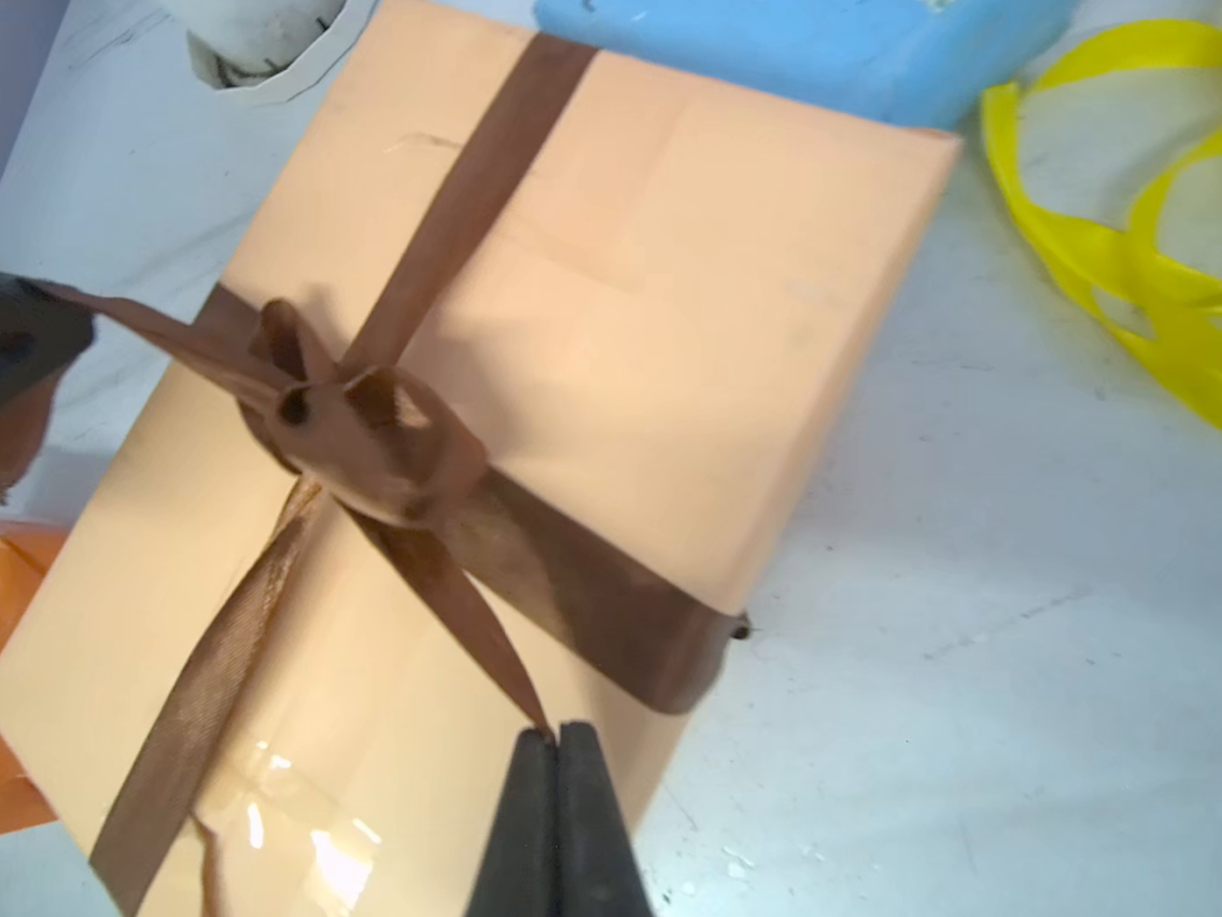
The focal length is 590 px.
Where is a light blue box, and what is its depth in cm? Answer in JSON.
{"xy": [873, 13], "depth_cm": 18.4}
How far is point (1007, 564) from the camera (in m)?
0.203
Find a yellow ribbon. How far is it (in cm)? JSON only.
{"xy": [1200, 360], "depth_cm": 18.7}
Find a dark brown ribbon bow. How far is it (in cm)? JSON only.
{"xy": [406, 491], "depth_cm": 11.8}
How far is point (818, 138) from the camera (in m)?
0.127
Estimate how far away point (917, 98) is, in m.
0.186
